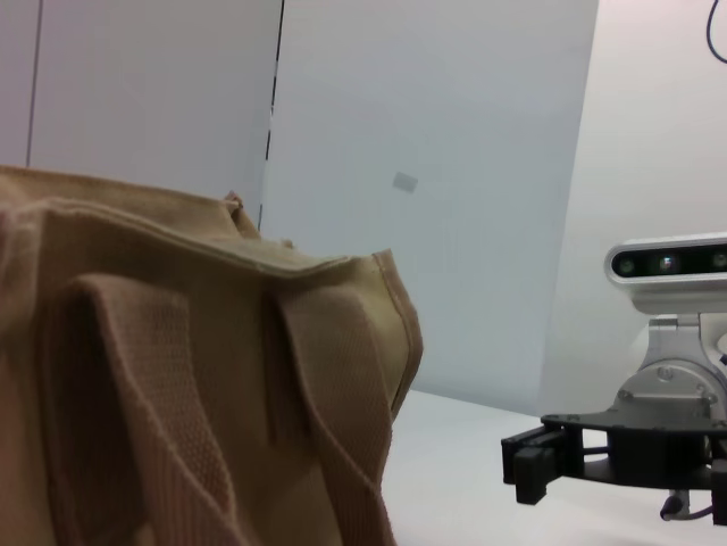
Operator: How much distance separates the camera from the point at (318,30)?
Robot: 0.89 m, roughly.
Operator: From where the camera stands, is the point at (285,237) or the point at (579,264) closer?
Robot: Going with the point at (285,237).
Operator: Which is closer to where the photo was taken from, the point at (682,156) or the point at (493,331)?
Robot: It looks like the point at (493,331) is nearer.
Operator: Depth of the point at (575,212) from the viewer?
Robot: I'd estimate 1.55 m.
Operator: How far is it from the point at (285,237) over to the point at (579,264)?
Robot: approx 0.85 m
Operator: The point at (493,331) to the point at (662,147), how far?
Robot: My estimate is 0.88 m.
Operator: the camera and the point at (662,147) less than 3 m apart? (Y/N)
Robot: Y
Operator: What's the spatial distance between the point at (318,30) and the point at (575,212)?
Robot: Somewhere around 0.87 m.
